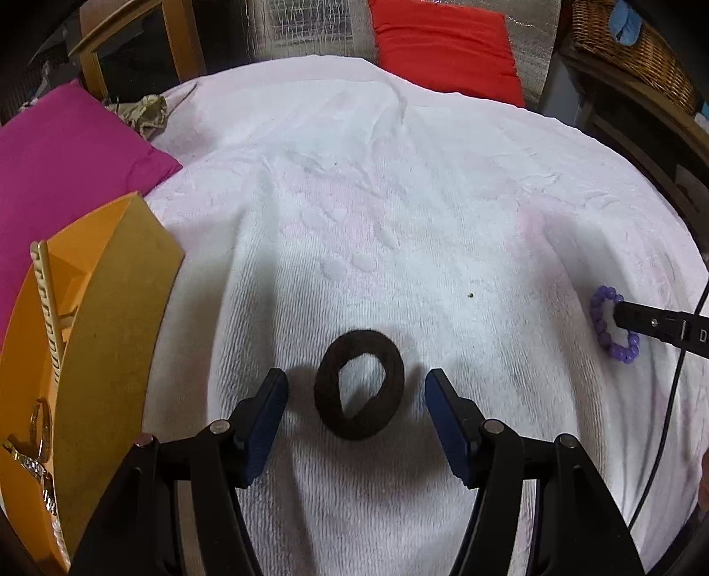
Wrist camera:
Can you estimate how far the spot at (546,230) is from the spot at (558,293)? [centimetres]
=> Estimated: 5.8 centimetres.
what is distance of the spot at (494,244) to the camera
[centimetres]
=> It's 16.3 centimetres away.
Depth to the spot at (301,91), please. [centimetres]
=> I'd estimate 30.7 centimetres.
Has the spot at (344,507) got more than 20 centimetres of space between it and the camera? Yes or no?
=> No
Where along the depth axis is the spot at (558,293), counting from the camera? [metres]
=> About 0.139 metres from the camera.
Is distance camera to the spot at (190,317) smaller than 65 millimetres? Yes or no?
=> No
